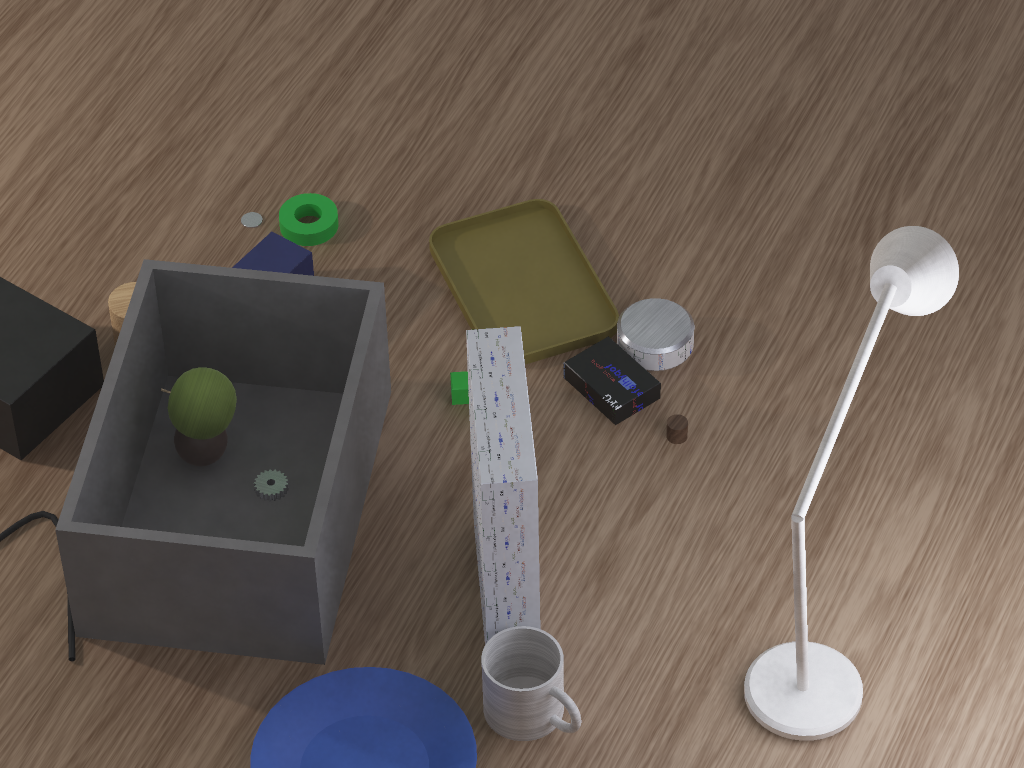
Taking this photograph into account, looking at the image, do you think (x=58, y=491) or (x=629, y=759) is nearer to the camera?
(x=629, y=759)

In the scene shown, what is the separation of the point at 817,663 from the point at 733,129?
81.0 centimetres

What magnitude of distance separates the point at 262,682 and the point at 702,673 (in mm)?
445

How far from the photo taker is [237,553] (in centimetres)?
311.1

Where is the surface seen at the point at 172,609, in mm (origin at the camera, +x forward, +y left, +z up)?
(3194, 341, -227)

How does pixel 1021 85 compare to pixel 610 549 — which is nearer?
pixel 610 549

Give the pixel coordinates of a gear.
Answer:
(273, 480)

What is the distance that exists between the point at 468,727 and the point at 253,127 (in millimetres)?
939

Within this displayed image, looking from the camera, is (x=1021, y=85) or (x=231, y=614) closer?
(x=231, y=614)

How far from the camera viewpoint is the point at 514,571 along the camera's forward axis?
10.134 ft

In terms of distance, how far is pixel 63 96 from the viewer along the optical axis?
12.510 ft

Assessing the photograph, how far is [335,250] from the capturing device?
11.900ft

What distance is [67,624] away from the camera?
3.26 m

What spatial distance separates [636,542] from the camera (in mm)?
3325

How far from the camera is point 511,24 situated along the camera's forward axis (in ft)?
12.76

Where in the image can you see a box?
(612, 380)

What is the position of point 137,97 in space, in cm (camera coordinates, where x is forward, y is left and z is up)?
(380.9, 44.9, 34.4)

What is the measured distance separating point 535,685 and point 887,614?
1.221 ft

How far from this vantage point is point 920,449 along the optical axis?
3406 mm
